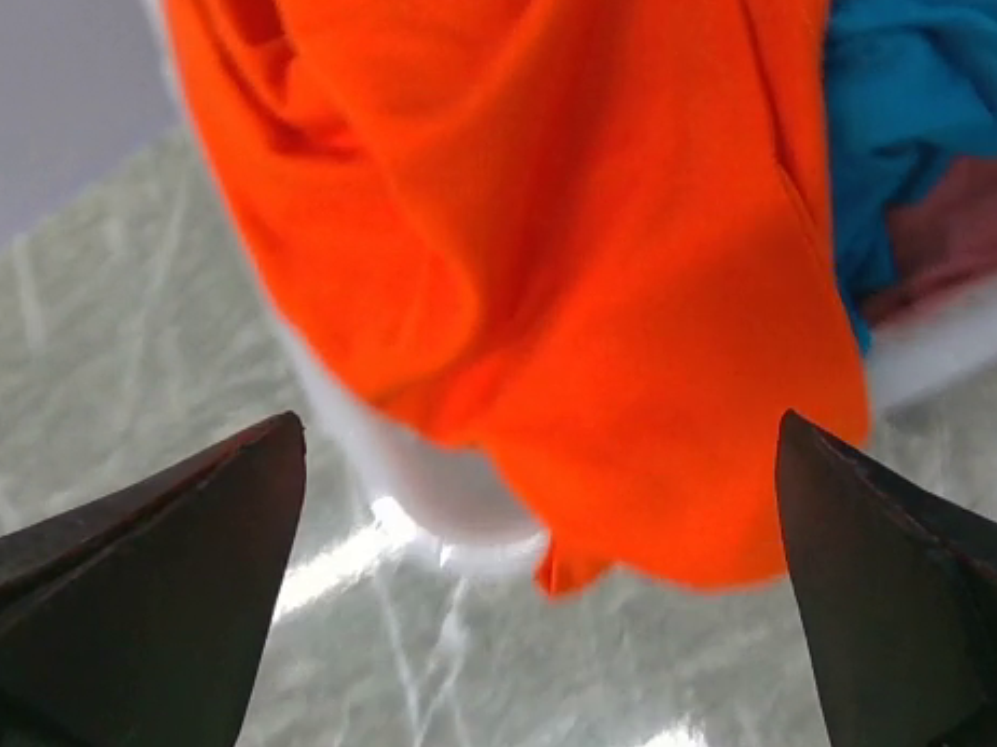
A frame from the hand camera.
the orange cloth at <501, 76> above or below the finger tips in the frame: above
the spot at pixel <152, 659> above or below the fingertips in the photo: below
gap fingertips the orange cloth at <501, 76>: 8.9 centimeters
